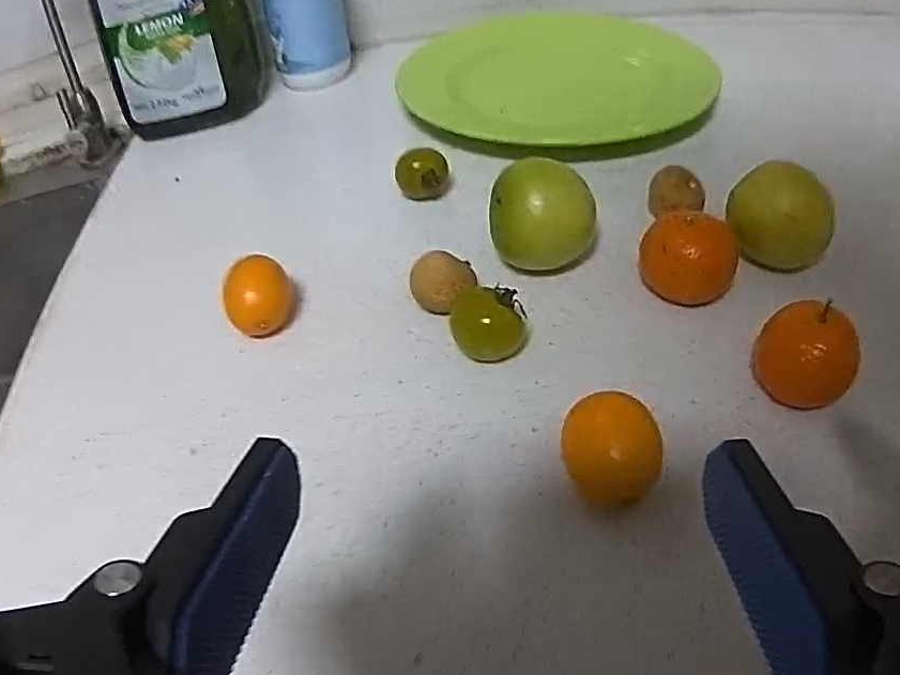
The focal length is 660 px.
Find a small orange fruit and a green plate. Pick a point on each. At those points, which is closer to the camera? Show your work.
Small orange fruit: pixel (611, 445), depth ≈ 19.4 cm
Green plate: pixel (558, 81), depth ≈ 44.9 cm
Depths: 19.4 < 44.9
Answer: small orange fruit
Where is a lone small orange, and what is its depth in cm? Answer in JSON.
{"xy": [258, 295], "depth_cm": 26.3}
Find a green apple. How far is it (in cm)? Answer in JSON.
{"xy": [779, 215], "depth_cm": 26.5}
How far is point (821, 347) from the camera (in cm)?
21.2
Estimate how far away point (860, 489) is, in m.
0.20
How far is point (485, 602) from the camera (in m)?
0.18
